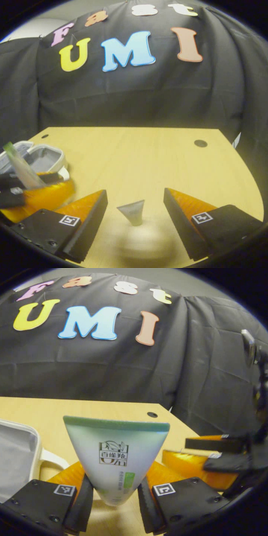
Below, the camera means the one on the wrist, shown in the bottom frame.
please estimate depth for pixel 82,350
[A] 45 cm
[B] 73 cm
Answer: B
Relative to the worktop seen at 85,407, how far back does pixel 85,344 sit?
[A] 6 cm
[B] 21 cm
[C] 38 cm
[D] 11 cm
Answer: D
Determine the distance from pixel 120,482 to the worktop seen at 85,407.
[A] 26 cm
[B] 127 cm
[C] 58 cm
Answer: C
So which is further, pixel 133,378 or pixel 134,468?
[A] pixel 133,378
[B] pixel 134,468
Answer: A
